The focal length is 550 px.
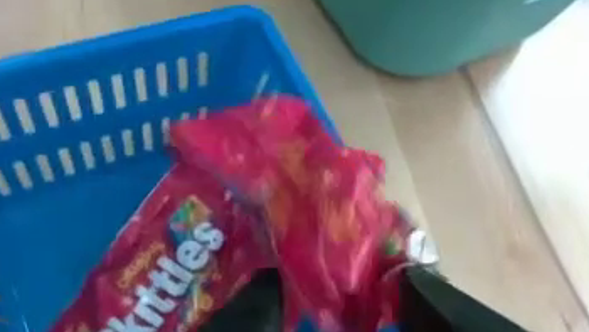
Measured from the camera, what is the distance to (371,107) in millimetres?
241

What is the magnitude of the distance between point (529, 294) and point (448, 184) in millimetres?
54

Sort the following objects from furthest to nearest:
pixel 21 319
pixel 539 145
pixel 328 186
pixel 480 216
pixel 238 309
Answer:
pixel 539 145
pixel 480 216
pixel 21 319
pixel 328 186
pixel 238 309

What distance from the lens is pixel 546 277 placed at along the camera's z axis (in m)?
0.218

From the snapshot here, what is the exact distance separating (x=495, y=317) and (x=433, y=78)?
0.189 metres

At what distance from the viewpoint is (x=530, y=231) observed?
8.95 inches

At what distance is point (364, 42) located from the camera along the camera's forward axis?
0.777 feet

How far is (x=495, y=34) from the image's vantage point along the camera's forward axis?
0.742 ft

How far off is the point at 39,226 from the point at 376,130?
5.33 inches

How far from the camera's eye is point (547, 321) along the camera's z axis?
20.9 centimetres

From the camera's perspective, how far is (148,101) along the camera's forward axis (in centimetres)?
18.0

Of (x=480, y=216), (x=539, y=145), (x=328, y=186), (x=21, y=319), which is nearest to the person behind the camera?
(x=328, y=186)

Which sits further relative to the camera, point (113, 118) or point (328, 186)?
point (113, 118)

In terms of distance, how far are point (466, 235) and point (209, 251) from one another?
0.348 ft

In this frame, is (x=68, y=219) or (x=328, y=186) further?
(x=68, y=219)

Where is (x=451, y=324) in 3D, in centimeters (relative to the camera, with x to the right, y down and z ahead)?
(2.3, 2.3, 7.8)

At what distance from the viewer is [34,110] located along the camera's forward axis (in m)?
0.159

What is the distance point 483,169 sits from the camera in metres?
0.238

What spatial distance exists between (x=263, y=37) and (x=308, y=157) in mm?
68

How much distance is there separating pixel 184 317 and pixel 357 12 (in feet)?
0.454

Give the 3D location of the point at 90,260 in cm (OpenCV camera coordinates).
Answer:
(-6.8, 3.1, 18.2)

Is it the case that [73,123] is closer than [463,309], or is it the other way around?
[463,309]

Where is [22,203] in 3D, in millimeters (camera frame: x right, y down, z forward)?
(-92, 13, 186)
